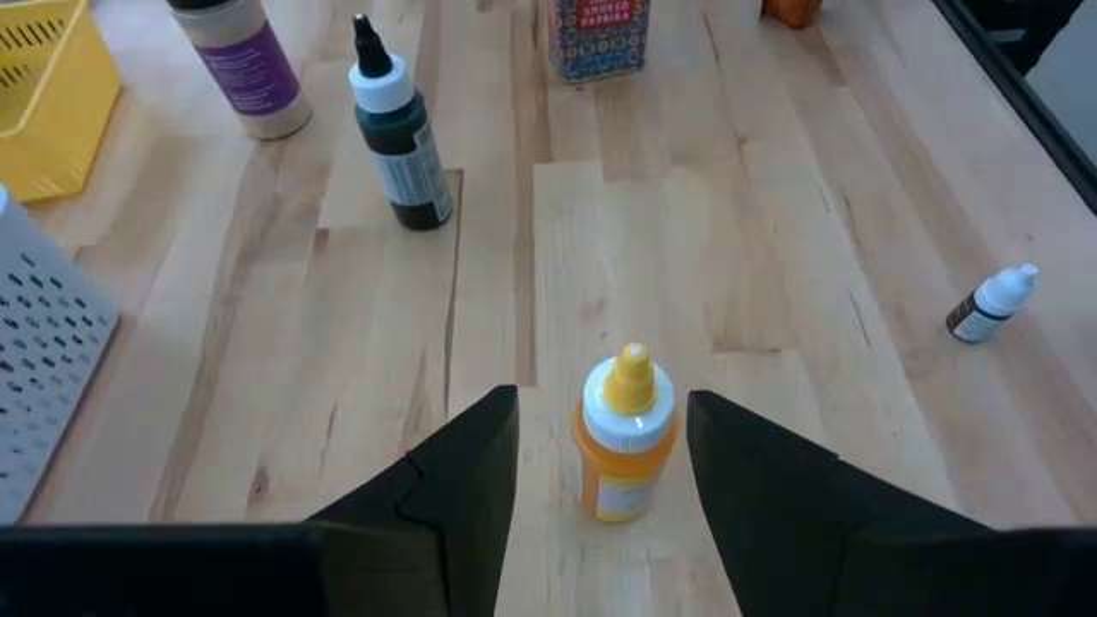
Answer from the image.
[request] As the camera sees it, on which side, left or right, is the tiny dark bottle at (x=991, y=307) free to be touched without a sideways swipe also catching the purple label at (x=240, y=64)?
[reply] Right.
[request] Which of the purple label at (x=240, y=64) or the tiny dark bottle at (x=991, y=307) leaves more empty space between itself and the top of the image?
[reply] The tiny dark bottle.
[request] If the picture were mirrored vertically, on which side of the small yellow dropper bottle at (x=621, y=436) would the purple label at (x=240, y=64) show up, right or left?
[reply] Left.
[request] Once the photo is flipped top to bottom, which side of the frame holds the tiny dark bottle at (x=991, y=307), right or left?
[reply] Right.
